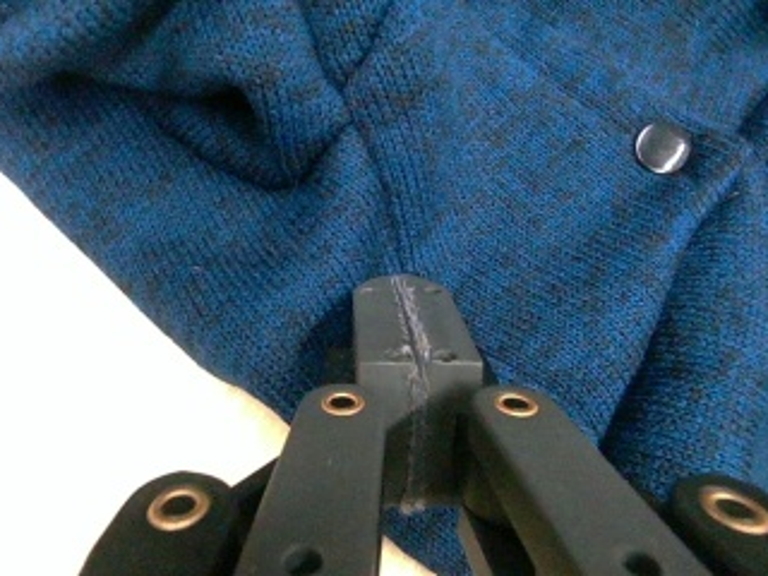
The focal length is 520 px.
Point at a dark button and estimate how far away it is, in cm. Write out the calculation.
Position in the image: (663, 138)
Edges: (637, 148), (690, 148)
Apparent span = 690 − 637 = 53 px
Real span ≈ 1.4 cm
Distance = focal length × real span / apparent span = 520 × 1.4 / 53 = 13.7 cm
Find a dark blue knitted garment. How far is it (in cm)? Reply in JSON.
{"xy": [274, 150], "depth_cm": 12.2}
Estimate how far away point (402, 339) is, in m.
0.084
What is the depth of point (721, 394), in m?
0.097
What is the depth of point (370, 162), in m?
0.116
